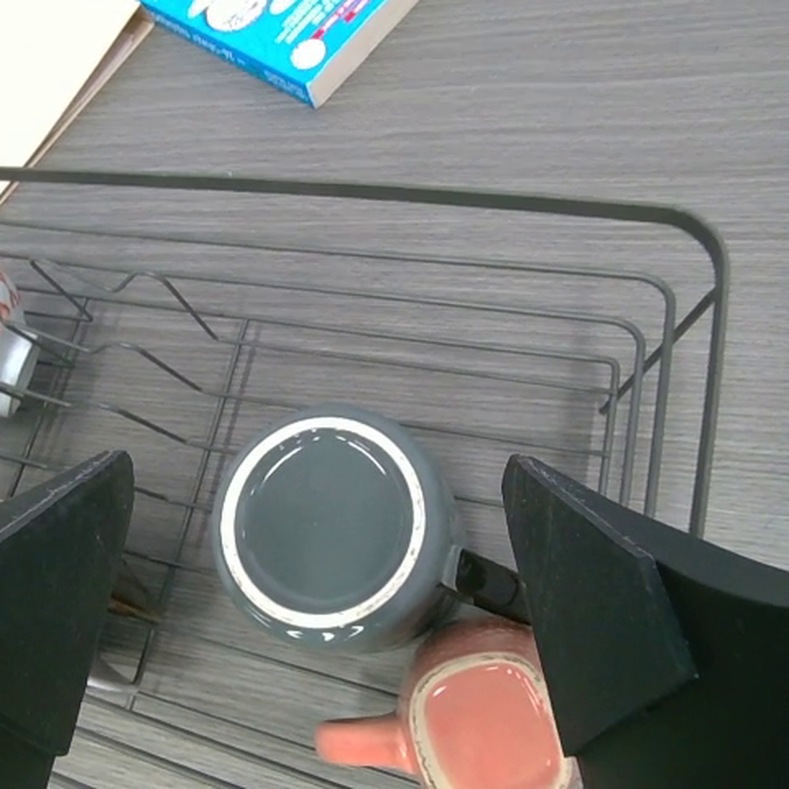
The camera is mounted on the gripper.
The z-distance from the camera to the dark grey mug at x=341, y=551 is 8.3 in.
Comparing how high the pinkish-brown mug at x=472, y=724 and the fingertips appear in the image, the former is lower.
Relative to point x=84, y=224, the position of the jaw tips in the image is lower.
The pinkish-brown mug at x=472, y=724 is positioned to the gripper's right.
